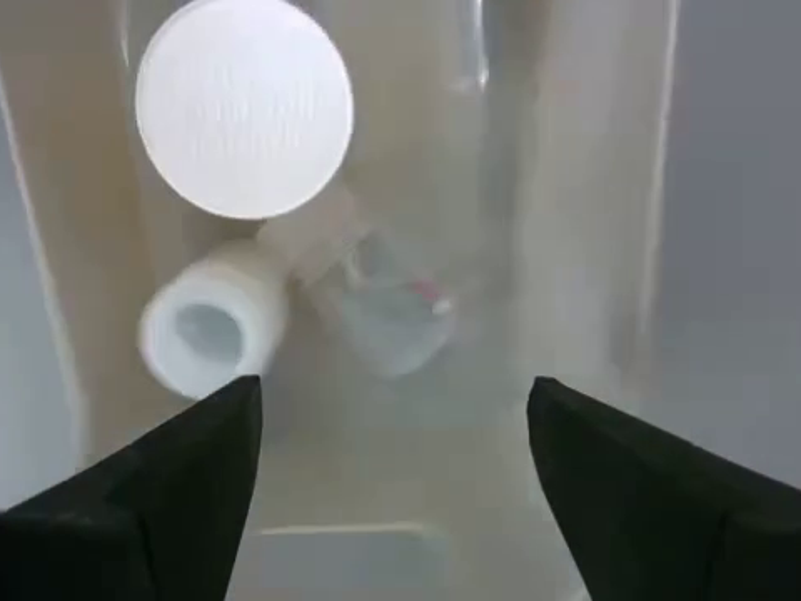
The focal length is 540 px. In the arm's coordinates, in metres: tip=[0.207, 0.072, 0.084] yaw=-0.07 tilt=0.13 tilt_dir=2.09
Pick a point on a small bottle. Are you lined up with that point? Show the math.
Small bottle: at (384, 308)
Spot straight below the gripper: (393, 299)
Error right in the picture ≈ -0.003 m
Error up in the picture ≈ -0.003 m
Picture right, in the arm's axes = (cos(yaw), sin(yaw)) = (cos(-0.07), sin(-0.07)) = (0.998, -0.070)
Picture up, in the arm's axes = (-sin(yaw), cos(yaw)) = (0.070, 0.998)
Move = error right × picture right + error up × picture up = -0.003 × (0.998, -0.070) + (-0.003) × (0.070, 0.998) = (-0.003, -0.003) m
New position = tip + move = (0.207, 0.072) + (-0.003, -0.003) = (0.204, 0.069) m
Length of the move = √((-0.003)² + (-0.003)²) = 0.004 m
Lined up (within 0.02 m)? 0.004 < 0.02, so yes
